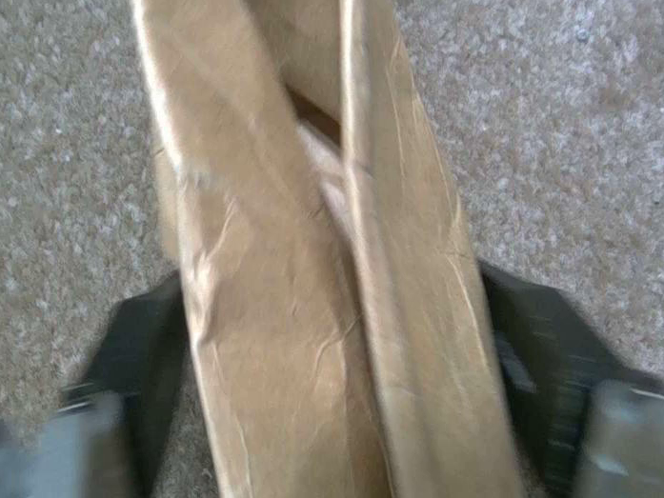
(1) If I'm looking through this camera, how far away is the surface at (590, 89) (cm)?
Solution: roughly 15.7 cm
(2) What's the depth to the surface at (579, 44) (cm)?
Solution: roughly 15.9 cm
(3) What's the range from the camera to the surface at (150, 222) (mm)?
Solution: roughly 141 mm
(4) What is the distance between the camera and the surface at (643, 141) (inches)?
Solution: roughly 6.1 in
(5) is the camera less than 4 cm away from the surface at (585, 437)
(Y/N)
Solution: N
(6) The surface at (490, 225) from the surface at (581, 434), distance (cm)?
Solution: roughly 6.5 cm
